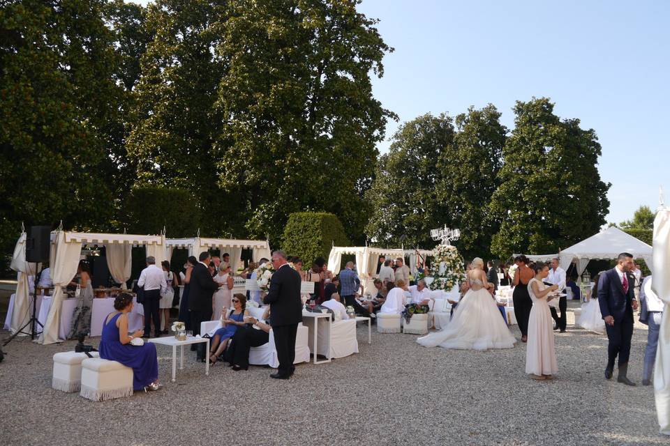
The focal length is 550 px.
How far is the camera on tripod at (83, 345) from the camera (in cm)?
690.2
